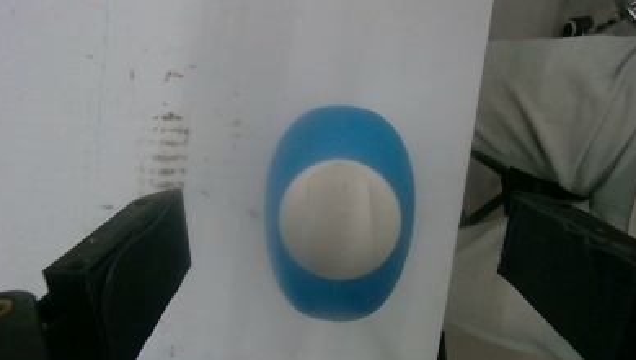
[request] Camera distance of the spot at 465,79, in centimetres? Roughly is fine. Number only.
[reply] 27
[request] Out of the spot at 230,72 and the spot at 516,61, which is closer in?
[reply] spot at 230,72
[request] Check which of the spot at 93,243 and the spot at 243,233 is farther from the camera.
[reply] spot at 243,233
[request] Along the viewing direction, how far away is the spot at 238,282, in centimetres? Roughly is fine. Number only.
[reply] 29
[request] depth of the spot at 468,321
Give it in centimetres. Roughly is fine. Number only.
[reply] 43
